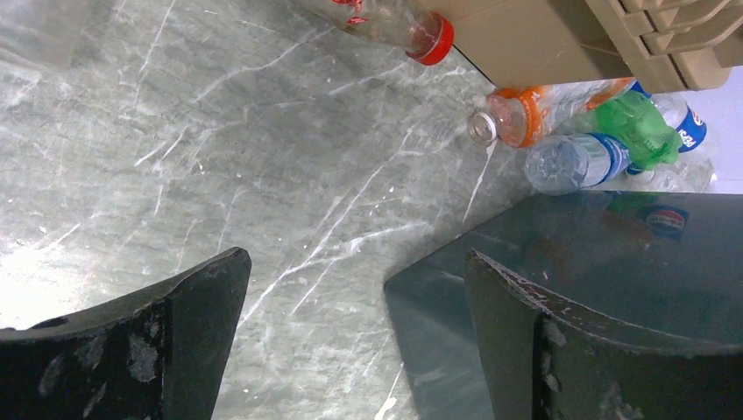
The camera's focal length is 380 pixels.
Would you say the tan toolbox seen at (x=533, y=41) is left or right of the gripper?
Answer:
right
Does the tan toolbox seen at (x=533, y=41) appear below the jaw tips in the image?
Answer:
no
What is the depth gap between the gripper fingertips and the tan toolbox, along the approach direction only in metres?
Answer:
0.216
